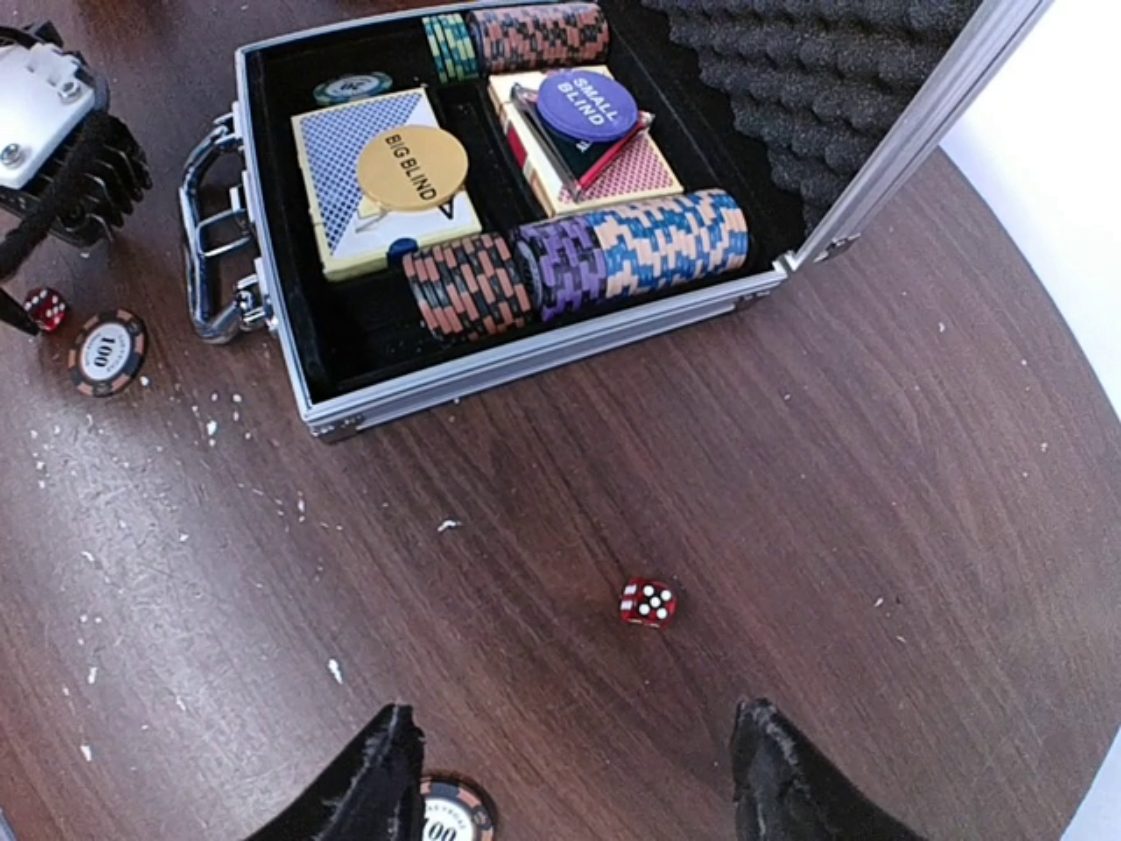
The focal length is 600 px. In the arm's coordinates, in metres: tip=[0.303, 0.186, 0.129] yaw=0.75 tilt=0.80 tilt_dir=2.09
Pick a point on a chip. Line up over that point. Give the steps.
Chip: at (452, 810)
Spot straight below the gripper: (504, 681)
Offset right in the image ≈ -0.020 m
Offset up in the image ≈ -0.048 m
Image right, in the arm's axes = (cos(yaw), sin(yaw)) = (cos(0.75), sin(0.75)) = (0.732, 0.682)
Image up, in the arm's axes = (-sin(yaw), cos(yaw)) = (-0.682, 0.732)
Move = offset right · image right + offset up · image up = -0.020 · (0.732, 0.682) + (-0.048) · (-0.682, 0.732) = (0.018, -0.049) m
New position = tip + move = (0.303, 0.186) + (0.018, -0.049) = (0.321, 0.137) m
Length of the move = √(0.018² + (-0.049)²) = 0.052 m
Lined up before the move (within 0.02 m)? 0.052 ≥ 0.02, so no
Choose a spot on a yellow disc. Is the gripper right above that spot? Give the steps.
Yellow disc: at (414, 170)
Spot straight below the gripper: (504, 681)
Offset right in the image ≈ -0.046 m
Offset up in the image ≈ 0.193 m
Image right, in the arm's axes = (cos(yaw), sin(yaw)) = (cos(0.75), sin(0.75)) = (0.732, 0.682)
Image up, in the arm's axes = (-sin(yaw), cos(yaw)) = (-0.682, 0.732)
Move = offset right · image right + offset up · image up = -0.046 · (0.732, 0.682) + 0.193 · (-0.682, 0.732) = (-0.165, 0.110) m
New position = tip + move = (0.303, 0.186) + (-0.165, 0.110) = (0.138, 0.296) m
Length of the move = √((-0.165)² + 0.110²) = 0.198 m
Lined up (within 0.02 m)? 0.198 ≥ 0.02, so no
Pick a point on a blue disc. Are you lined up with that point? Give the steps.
Blue disc: at (591, 106)
Spot straight below the gripper: (504, 681)
Offset right in the image ≈ 0.027 m
Offset up in the image ≈ 0.236 m
Image right, in the arm's axes = (cos(yaw), sin(yaw)) = (cos(0.75), sin(0.75)) = (0.732, 0.682)
Image up, in the arm's axes = (-sin(yaw), cos(yaw)) = (-0.682, 0.732)
Move = offset right · image right + offset up · image up = 0.027 · (0.732, 0.682) + 0.236 · (-0.682, 0.732) = (-0.141, 0.191) m
New position = tip + move = (0.303, 0.186) + (-0.141, 0.191) = (0.162, 0.377) m
Length of the move = √((-0.141)² + 0.191²) = 0.237 m
Lined up (within 0.02 m)? 0.237 ≥ 0.02, so no
